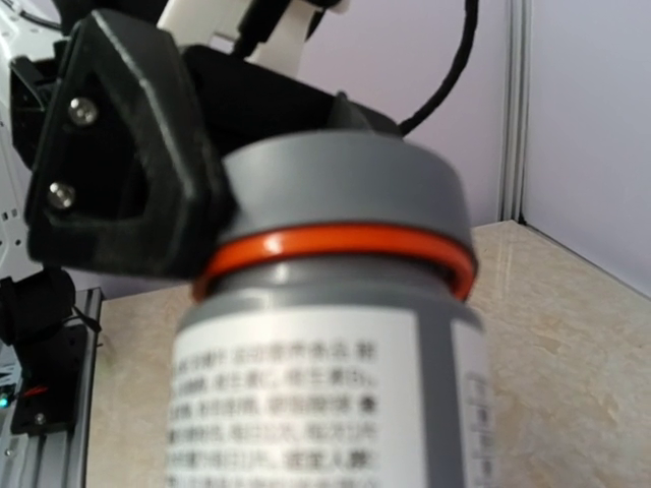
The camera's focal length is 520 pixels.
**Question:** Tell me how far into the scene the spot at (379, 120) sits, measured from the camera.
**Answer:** 155 mm

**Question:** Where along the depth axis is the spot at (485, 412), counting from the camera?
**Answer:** 69 mm

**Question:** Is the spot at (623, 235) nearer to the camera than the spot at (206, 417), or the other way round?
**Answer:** the spot at (206, 417)

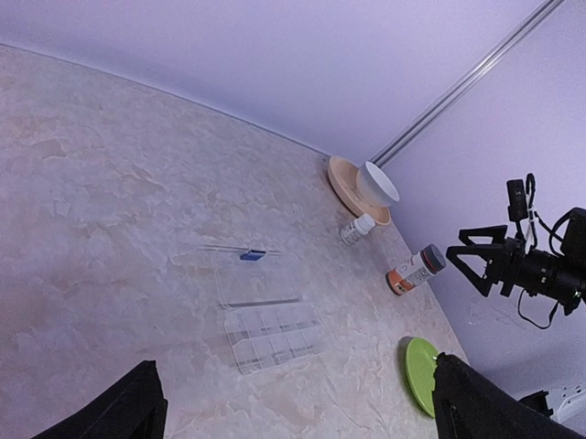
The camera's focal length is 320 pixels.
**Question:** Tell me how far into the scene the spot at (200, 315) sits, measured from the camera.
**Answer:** 287 mm

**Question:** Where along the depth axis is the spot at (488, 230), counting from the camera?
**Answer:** 403 mm

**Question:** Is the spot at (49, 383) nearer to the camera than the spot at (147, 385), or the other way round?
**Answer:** the spot at (147, 385)

